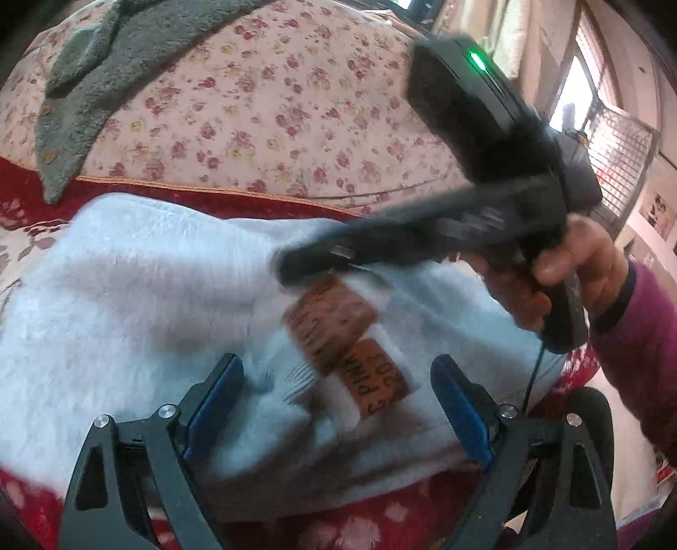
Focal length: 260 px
The distance between the lens and the floral sofa backrest seen at (262, 110) is 37.2 centimetres.
The distance between the lens and the spot at (522, 230) is 6.5 centimetres.
The distance between the lens and the spot at (374, 254) is 8.0 centimetres.
The distance between the lens and the spot at (306, 68) is 37.5 centimetres.
The distance between the lens and the spot at (419, 92) is 9.9 centimetres.
The distance between the lens and the spot at (397, 197) is 52.7 centimetres.
The segment joining the floral sofa backrest seen at (262, 110) and the spot at (522, 230) has a length of 46.4 centimetres.
The depth of the spot at (279, 226) is 22.8 centimetres.
